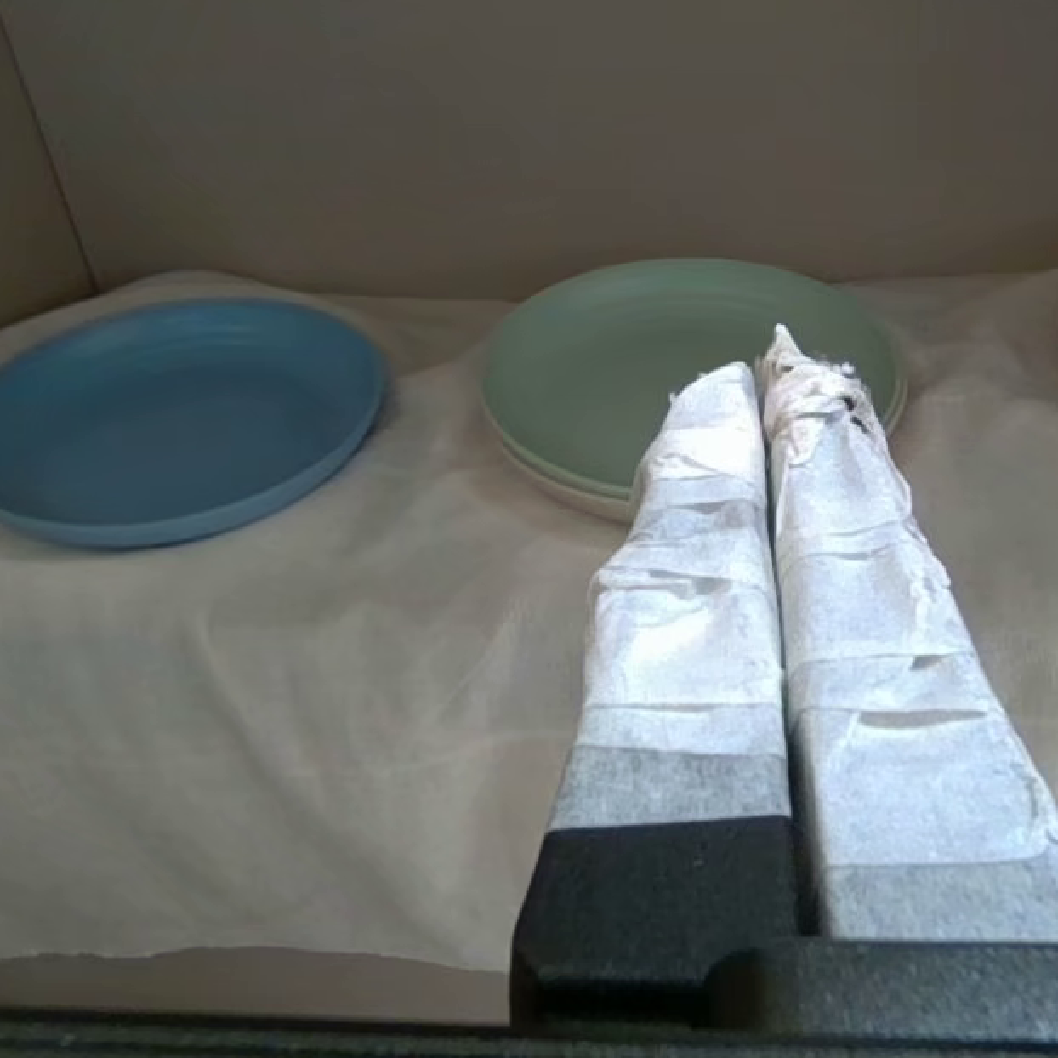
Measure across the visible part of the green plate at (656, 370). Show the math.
Physical size ≈ 18.8 cm
Endpoints: (490, 417), (866, 313)
Size in pixels = √((866 − 490)² + (417 − 313)²) = 390 px
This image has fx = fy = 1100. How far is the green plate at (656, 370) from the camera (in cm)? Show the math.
Distance from the camera = focal length × physical size / size in pixels = 1100 × 18.8 / 390 = 53.0 cm
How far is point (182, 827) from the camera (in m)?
0.471
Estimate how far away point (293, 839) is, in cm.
46.8
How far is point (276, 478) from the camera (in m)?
0.494
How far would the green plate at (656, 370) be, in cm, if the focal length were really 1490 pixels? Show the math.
Distance from the camera = focal length × physical size / size in pixels = 1490 × 18.8 / 390 = 71.8 cm
